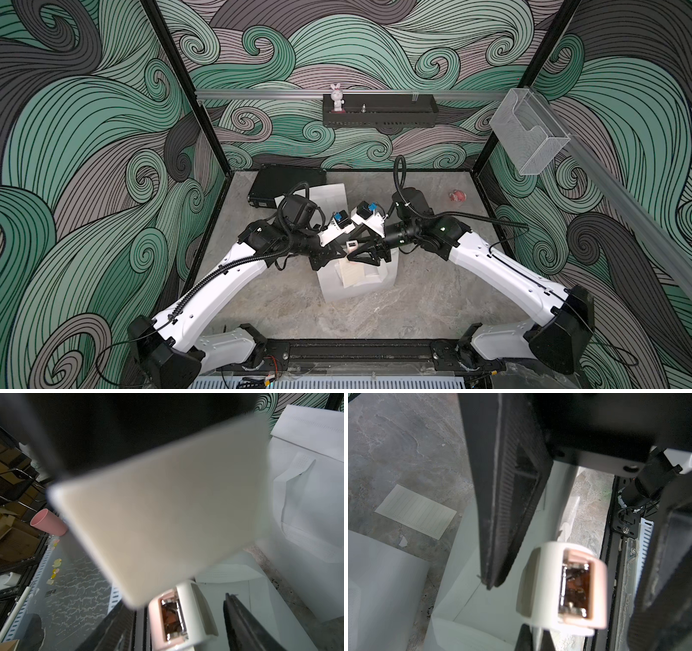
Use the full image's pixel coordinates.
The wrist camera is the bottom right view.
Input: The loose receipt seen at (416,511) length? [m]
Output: About 0.140 m.
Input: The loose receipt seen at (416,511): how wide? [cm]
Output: About 6.8 cm.
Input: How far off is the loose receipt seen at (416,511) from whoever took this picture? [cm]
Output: About 34.7 cm.
